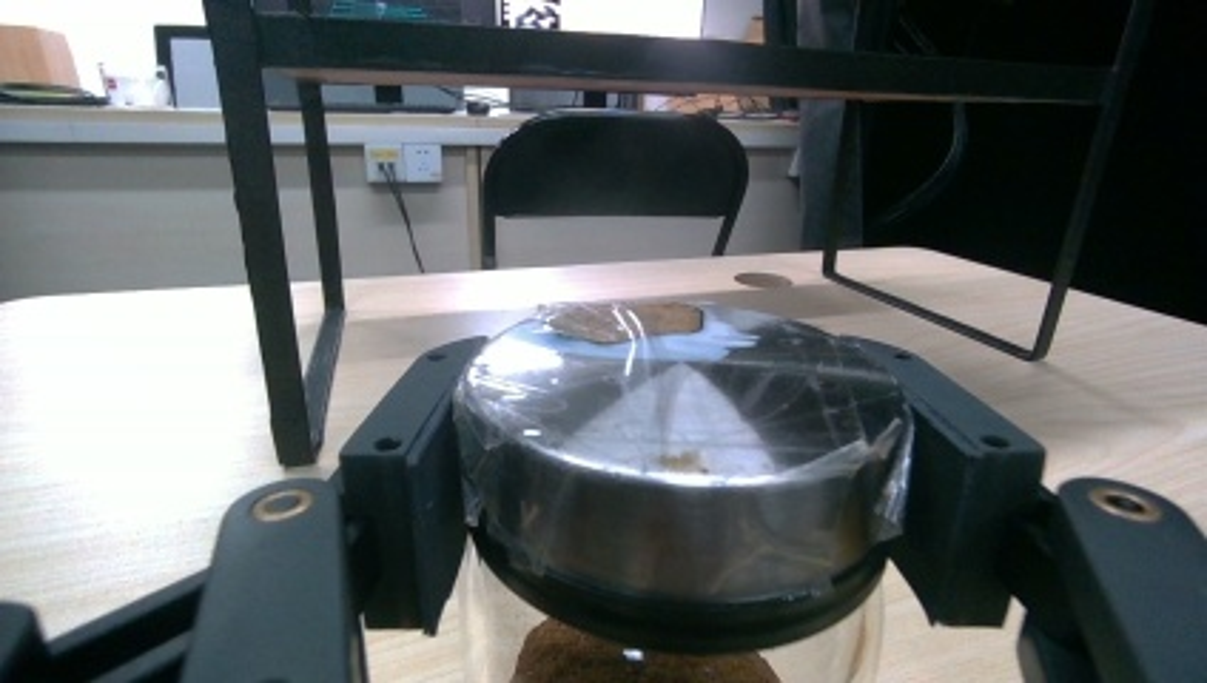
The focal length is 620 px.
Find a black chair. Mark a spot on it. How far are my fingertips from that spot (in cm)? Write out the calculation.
Where the fingertips would meet: at (655, 383), depth ≈ 11.4 cm
Black chair: at (613, 183), depth ≈ 95.8 cm
Ahead = object depth - fingertip depth = 95.8 - 11.4 = 84.4 cm
Right of the fingertips ≈ 0.7 cm
Down from the fingertips ≈ -25.3 cm
Distance = sqrt(ahead^2 + right^2 + down^2) = sqrt(84.4^2 + 0.7^2 + (-25.3)^2) = 88.1 cm
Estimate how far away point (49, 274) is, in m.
1.23
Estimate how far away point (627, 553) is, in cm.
6.3
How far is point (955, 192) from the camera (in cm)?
143.4
